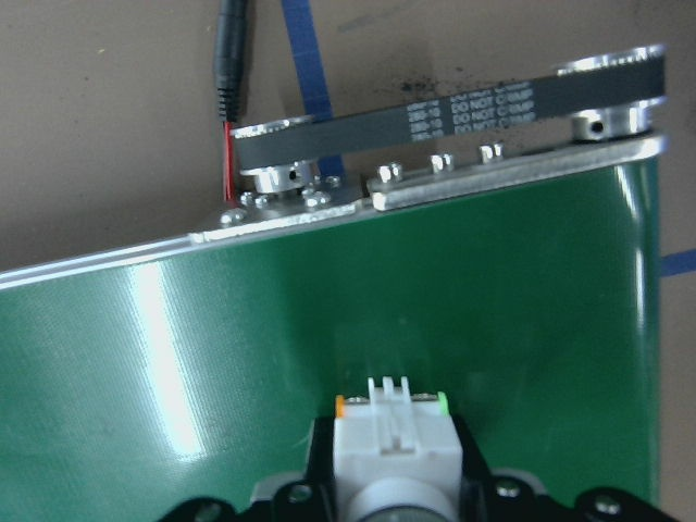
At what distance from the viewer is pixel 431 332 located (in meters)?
0.163

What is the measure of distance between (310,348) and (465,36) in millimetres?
148

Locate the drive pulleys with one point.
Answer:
(611, 122)

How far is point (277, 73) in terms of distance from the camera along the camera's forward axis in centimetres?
21.4

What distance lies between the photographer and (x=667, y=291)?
9.98 inches

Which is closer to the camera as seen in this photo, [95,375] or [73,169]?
[95,375]

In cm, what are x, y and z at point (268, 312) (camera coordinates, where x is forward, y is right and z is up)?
(16.0, -2.7, -1.7)

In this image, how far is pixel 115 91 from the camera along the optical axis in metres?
0.212

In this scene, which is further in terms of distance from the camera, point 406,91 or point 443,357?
point 406,91

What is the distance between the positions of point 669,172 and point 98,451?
0.882ft

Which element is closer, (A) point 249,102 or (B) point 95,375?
(B) point 95,375

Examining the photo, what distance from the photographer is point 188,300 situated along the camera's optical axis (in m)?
0.157

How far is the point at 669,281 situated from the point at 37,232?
0.303 m

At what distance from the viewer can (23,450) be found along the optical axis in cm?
17.4

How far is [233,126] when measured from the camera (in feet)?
0.717

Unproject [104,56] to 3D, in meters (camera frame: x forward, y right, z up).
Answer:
(0.208, -0.103, 0.085)

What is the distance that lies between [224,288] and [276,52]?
0.366 feet

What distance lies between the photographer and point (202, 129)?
0.218 m
